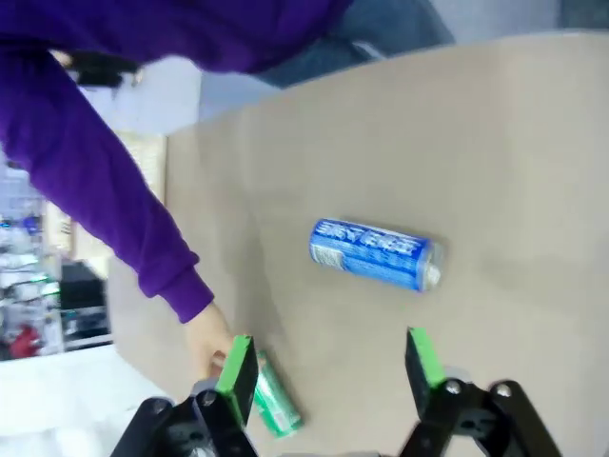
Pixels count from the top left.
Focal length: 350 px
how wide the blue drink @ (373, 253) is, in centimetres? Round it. approx. 5 centimetres
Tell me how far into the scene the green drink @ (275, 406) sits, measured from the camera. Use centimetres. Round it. approx. 42 centimetres
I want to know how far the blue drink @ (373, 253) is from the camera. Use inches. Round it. approx. 12 inches
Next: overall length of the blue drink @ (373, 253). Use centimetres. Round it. approx. 14 centimetres
